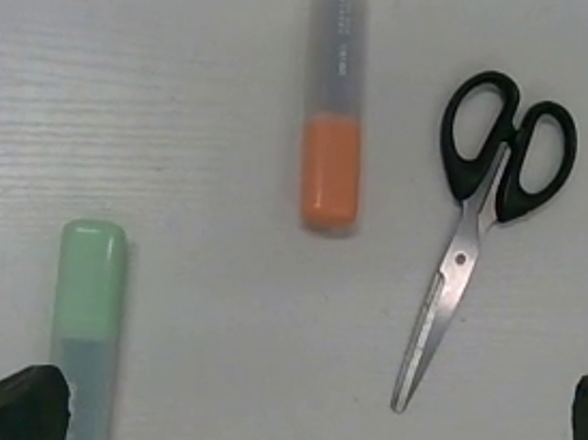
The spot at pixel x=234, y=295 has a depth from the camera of 34.4 cm.
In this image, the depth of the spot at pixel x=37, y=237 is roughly 33.3 cm.
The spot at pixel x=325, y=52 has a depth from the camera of 36.0 cm.
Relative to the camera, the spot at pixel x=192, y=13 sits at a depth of 36.4 cm.
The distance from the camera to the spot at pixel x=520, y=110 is 38.7 cm.
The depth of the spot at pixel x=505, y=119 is 37.6 cm.
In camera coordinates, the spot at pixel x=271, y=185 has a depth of 35.6 cm.
